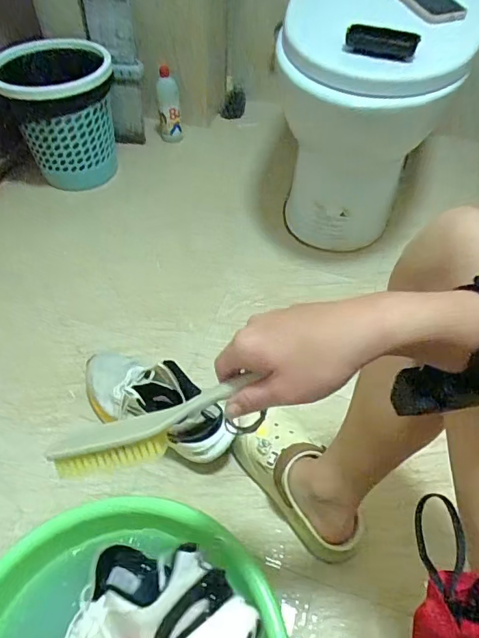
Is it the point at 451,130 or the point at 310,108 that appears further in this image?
the point at 451,130

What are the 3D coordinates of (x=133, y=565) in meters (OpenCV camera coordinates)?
(-0.114, 0.266, 0.493)

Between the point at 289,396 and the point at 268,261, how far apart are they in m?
0.74

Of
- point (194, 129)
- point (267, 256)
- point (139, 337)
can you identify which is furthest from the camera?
point (194, 129)

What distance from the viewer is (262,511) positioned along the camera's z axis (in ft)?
2.23

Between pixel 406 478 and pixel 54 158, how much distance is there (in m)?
1.00

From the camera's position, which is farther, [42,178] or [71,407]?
[42,178]

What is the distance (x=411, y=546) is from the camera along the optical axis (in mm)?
658

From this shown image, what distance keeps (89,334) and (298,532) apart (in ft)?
1.68

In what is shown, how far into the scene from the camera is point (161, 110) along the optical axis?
1.21m

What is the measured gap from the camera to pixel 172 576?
425 mm

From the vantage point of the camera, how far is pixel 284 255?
1.02 meters

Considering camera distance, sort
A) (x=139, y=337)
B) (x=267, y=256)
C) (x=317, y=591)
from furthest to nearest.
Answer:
(x=267, y=256), (x=139, y=337), (x=317, y=591)

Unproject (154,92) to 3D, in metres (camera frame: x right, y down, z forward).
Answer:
(-0.215, -0.578, 1.168)

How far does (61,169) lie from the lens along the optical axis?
1.09 meters

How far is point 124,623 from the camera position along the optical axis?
1.375ft

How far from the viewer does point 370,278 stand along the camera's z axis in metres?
1.01

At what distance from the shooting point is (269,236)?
1.02 metres

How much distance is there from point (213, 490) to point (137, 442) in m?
0.41

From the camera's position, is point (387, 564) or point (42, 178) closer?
point (387, 564)

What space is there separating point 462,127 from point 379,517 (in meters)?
0.94

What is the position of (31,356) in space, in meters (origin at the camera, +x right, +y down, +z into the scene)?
(-0.384, 0.070, 0.844)

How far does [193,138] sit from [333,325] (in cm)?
114.5
